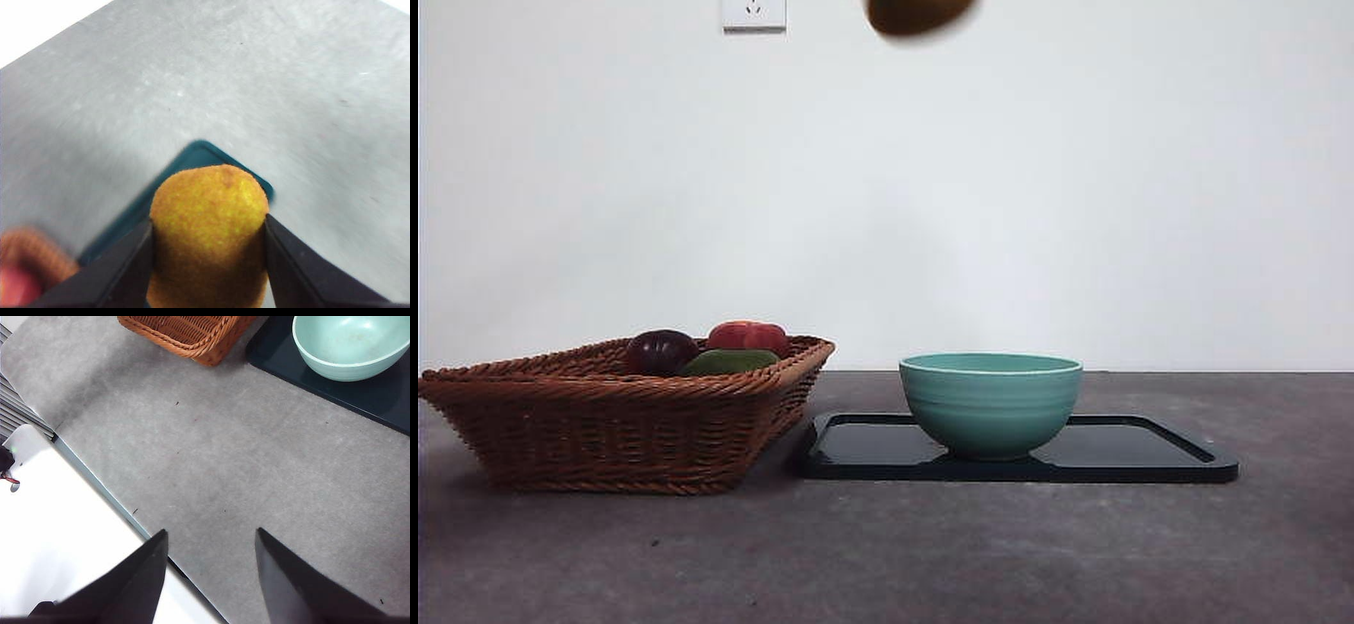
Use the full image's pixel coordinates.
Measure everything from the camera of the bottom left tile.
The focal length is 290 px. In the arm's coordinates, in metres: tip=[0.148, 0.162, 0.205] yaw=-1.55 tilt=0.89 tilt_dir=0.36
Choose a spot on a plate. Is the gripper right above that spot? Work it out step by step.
Plate: pixel (384, 390)
Going straight down, the gripper lands at: (282, 579)
Error right in the image ≈ 0.127 m
Error up in the image ≈ 0.185 m
Image right, in the arm's axes = (cos(yaw), sin(yaw)) = (cos(-1.55), sin(-1.55)) = (0.021, -1.000)
Image up, in the arm's axes = (-sin(yaw), cos(yaw)) = (1.000, 0.021)
Move = error right * image right + error up * image up = 0.127 * (0.021, -1.000) + 0.185 * (1.000, 0.021) = (0.188, -0.123) m
New position = tip + move = (0.148, 0.162) + (0.188, -0.123) = (0.336, 0.039) m
Distance to move = sqrt(0.188^2 + (-0.123)^2) = 0.225 m
Lined up (within 0.02 m)? 0.225 >= 0.02, so no
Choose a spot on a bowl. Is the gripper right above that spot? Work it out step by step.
Bowl: pixel (349, 345)
Going straight down, the gripper lands at: (282, 579)
Error right in the image ≈ 0.104 m
Error up in the image ≈ 0.252 m
Image right, in the arm's axes = (cos(yaw), sin(yaw)) = (cos(-1.55), sin(-1.55)) = (0.021, -1.000)
Image up, in the arm's axes = (-sin(yaw), cos(yaw)) = (1.000, 0.021)
Move = error right * image right + error up * image up = 0.104 * (0.021, -1.000) + 0.252 * (1.000, 0.021) = (0.254, -0.099) m
New position = tip + move = (0.148, 0.162) + (0.254, -0.099) = (0.402, 0.063) m
Distance to move = sqrt(0.254^2 + (-0.099)^2) = 0.273 m
Lined up (within 0.02 m)? 0.273 >= 0.02, so no
